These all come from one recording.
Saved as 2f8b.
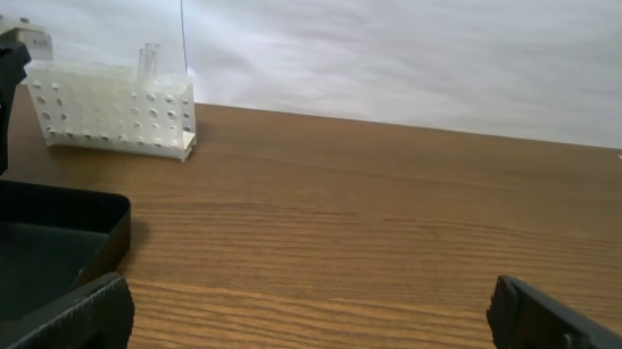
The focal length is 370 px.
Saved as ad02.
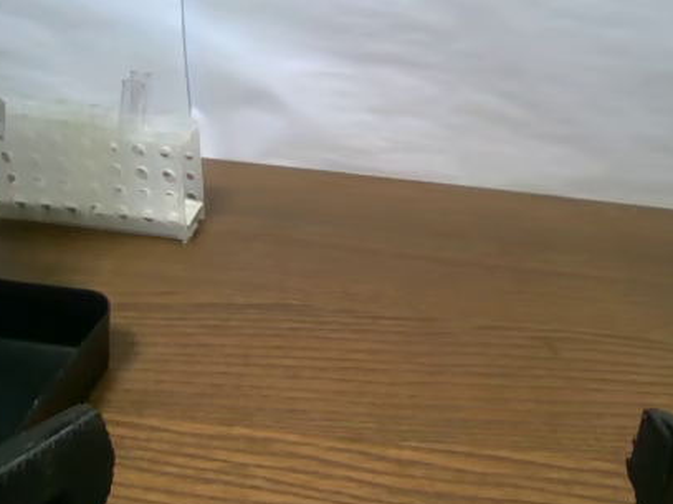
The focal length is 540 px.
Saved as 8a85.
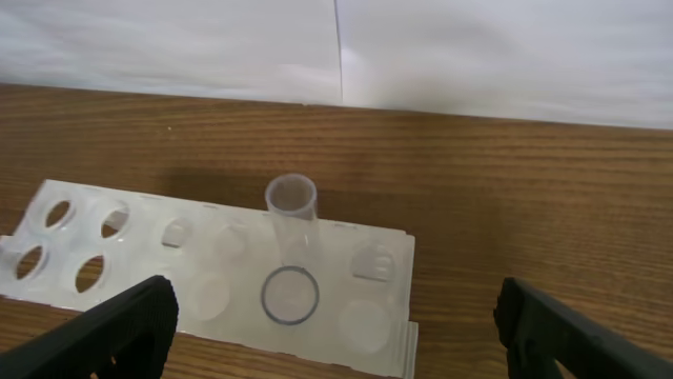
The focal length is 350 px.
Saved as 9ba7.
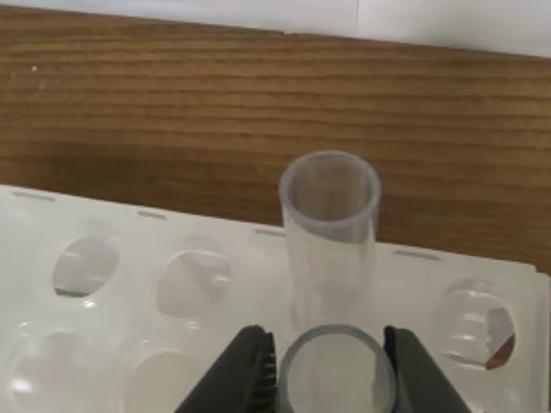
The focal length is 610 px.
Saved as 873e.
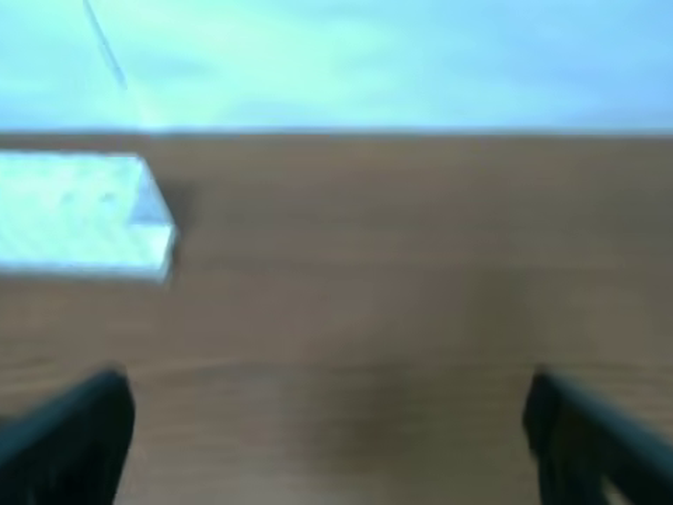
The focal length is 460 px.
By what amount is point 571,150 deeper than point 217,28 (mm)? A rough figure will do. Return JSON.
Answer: {"value_mm": 90}
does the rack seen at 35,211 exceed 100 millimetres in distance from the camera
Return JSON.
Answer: {"value": true}
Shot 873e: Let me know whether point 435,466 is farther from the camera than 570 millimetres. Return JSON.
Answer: {"value": false}
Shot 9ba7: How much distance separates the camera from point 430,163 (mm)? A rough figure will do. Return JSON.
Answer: {"value_mm": 247}
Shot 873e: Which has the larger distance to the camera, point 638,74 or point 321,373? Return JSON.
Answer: {"value": "point 638,74"}
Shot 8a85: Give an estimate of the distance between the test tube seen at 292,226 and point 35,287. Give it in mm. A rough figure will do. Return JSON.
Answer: {"value_mm": 112}
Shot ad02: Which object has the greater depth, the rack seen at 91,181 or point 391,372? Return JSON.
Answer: {"value": "rack seen at 91,181"}
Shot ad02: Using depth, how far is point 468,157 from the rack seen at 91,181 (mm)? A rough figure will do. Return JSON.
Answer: {"value_mm": 394}
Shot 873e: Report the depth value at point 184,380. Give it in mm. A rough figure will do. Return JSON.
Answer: {"value_mm": 343}
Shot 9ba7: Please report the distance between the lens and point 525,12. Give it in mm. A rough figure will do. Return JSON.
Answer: {"value_mm": 243}
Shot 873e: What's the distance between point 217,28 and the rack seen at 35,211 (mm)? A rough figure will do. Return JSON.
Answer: {"value_mm": 218}
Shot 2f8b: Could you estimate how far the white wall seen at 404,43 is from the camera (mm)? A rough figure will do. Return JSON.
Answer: {"value_mm": 579}
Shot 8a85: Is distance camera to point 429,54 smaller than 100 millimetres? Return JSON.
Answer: {"value": false}
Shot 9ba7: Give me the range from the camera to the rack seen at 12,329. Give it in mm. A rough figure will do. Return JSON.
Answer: {"value_mm": 141}
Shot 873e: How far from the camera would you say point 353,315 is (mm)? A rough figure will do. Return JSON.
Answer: {"value_mm": 378}
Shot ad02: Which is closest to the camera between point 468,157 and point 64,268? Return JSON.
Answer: {"value": "point 64,268"}
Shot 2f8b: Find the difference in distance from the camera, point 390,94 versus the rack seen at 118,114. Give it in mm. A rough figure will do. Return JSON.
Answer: {"value_mm": 175}
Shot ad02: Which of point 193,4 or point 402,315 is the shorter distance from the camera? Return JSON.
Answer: {"value": "point 402,315"}
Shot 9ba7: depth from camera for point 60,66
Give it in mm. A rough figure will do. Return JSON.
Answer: {"value_mm": 293}
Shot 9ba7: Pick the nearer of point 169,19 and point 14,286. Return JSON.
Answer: {"value": "point 14,286"}
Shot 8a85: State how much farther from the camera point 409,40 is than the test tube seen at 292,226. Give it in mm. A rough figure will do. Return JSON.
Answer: {"value_mm": 83}
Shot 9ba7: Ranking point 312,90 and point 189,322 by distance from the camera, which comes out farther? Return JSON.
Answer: {"value": "point 312,90"}
